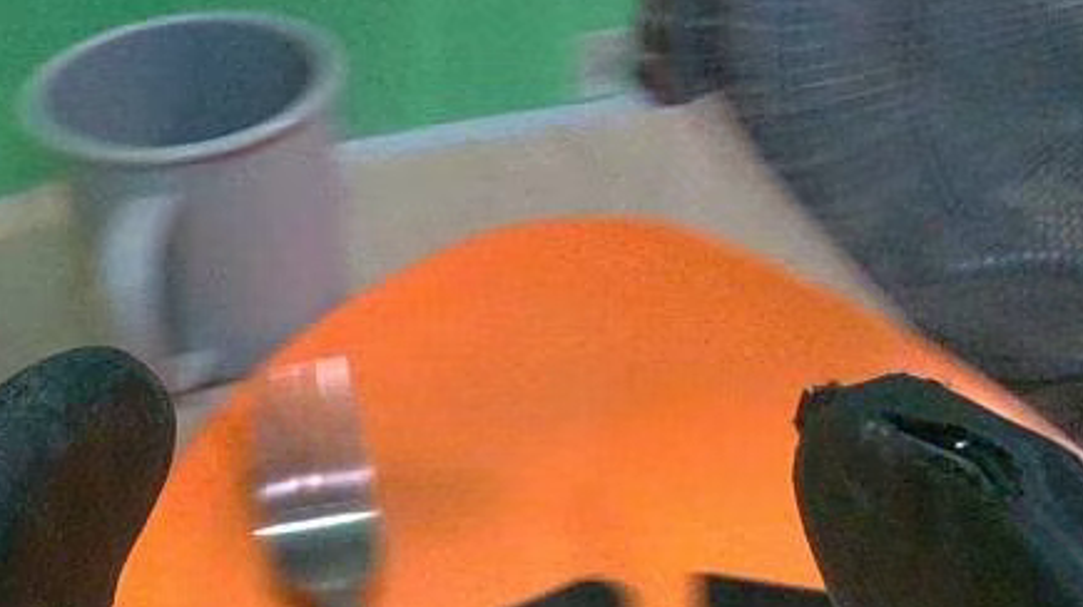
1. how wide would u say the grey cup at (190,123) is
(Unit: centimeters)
around 6.8 centimeters
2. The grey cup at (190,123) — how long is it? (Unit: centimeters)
around 10.3 centimeters
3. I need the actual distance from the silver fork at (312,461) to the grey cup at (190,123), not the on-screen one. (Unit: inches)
around 4.5 inches
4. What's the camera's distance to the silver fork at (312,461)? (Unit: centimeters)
around 25.3 centimeters
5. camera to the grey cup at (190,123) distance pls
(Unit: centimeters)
around 30.2 centimeters
